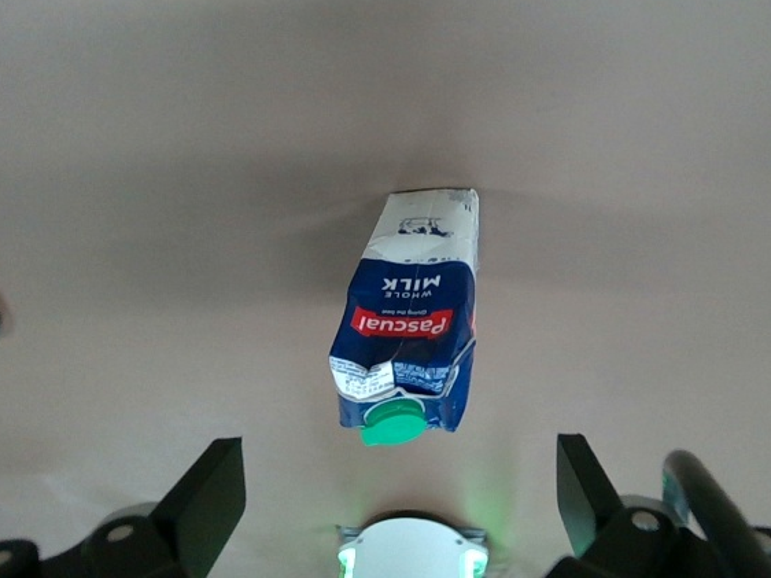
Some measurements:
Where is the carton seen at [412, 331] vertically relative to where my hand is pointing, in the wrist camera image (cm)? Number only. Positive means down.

-0.2

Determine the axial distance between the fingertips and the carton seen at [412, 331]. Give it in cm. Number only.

12.4

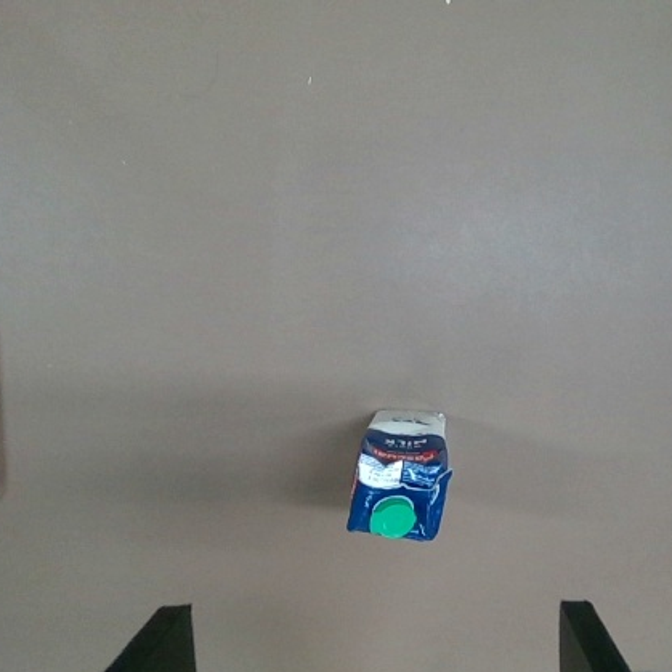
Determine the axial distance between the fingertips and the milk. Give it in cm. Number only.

29.9

